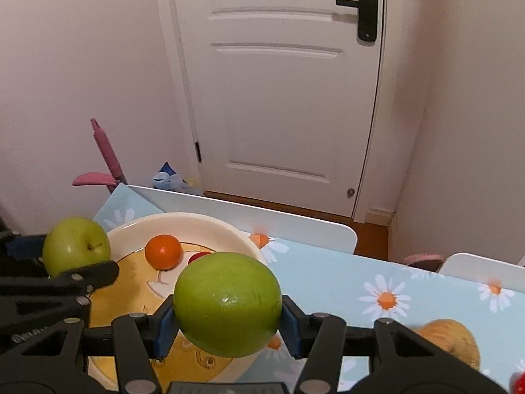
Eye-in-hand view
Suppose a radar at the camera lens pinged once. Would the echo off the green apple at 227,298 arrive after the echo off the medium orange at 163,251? no
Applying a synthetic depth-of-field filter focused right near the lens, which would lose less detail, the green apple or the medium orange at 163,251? the green apple
